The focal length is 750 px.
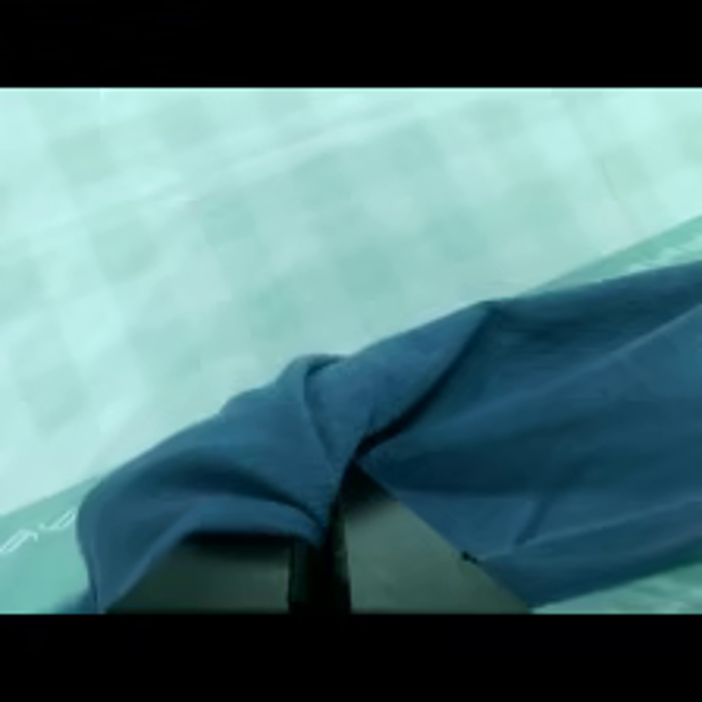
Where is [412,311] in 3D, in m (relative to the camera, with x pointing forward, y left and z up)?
(0.532, -0.060, 0.036)

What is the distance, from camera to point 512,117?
0.577 meters

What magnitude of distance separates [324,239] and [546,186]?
0.585ft

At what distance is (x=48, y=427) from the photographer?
1.564ft

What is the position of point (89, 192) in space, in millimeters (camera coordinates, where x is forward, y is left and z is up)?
(513, 162, 116)

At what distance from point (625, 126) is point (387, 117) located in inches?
7.55

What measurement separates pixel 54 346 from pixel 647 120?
47.8 cm

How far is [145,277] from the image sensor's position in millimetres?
507

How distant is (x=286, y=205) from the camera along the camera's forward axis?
533mm

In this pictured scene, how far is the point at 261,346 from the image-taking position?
51.0 cm

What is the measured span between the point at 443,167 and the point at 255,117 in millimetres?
143

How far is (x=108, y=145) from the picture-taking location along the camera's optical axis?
52.3 centimetres

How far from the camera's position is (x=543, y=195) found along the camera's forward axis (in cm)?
56.7

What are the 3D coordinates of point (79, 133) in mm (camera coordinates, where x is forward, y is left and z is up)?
(522, 171, 160)

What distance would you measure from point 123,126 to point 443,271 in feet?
0.812

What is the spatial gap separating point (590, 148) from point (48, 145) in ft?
1.314

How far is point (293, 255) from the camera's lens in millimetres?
526

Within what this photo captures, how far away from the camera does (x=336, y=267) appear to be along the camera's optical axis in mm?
529
